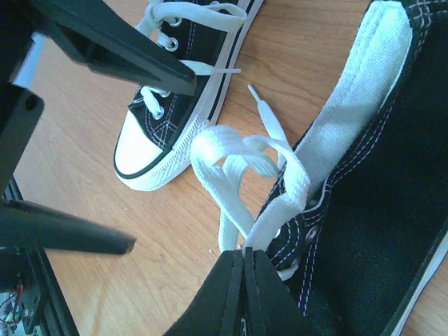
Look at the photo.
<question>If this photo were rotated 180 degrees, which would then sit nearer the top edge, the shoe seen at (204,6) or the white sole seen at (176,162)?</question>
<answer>the white sole</answer>
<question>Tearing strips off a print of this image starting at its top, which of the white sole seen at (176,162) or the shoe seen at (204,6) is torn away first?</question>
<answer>the shoe</answer>
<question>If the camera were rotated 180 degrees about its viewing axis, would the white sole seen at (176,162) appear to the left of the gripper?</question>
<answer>no</answer>
